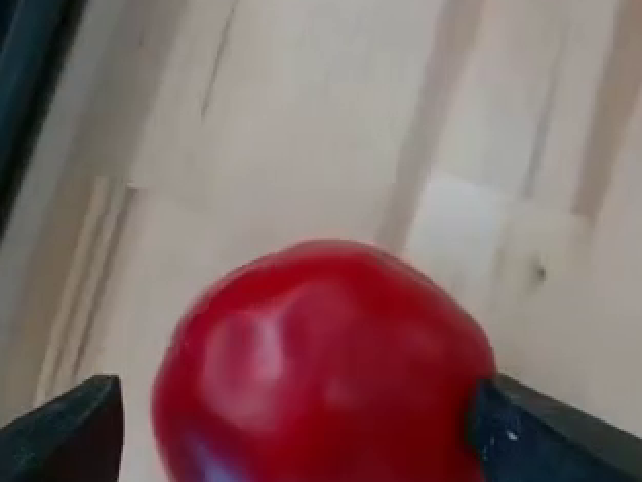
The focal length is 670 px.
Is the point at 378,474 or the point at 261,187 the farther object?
the point at 261,187

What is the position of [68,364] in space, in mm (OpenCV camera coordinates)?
(-61, 30, 153)

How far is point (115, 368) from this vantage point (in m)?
0.154

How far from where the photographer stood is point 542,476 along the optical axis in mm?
88

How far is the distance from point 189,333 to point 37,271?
0.061 meters

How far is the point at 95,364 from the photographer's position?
153 millimetres

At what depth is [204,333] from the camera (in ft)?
0.367

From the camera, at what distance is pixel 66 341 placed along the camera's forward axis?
153 mm

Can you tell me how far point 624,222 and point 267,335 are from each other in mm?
101

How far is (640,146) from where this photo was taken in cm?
16.8

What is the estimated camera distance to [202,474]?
0.107 metres

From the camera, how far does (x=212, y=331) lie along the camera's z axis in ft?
0.365

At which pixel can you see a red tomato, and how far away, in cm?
(318, 413), 10.3 cm

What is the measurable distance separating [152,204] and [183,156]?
0.014 meters

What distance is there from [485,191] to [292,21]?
6.2cm

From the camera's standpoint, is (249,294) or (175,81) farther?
(175,81)

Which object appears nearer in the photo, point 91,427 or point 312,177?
point 91,427

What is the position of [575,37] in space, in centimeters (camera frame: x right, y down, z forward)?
(6.0, -4.8, 17.0)
